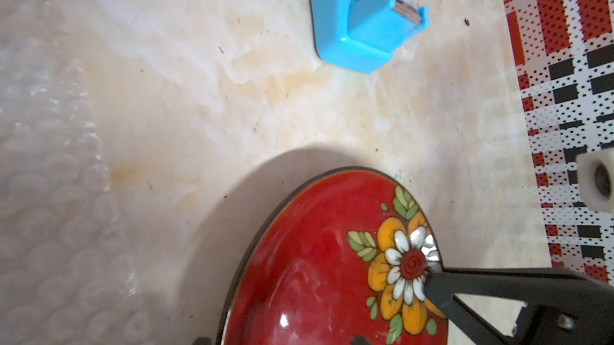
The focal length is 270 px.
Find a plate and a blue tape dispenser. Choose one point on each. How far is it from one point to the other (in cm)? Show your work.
Plate: pixel (343, 250), depth ≈ 14.6 cm
Blue tape dispenser: pixel (365, 20), depth ≈ 13.4 cm
Gap across the image ≈ 11.0 cm
Depth gap = 14.6 − 13.4 = 1.2 cm
Straight-line distance = √(gap across the image² + depth gap²) = √(11.0² + 1.2²) = 11.1 cm
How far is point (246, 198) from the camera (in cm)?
12.4
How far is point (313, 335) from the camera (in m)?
0.133
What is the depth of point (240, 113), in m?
0.124
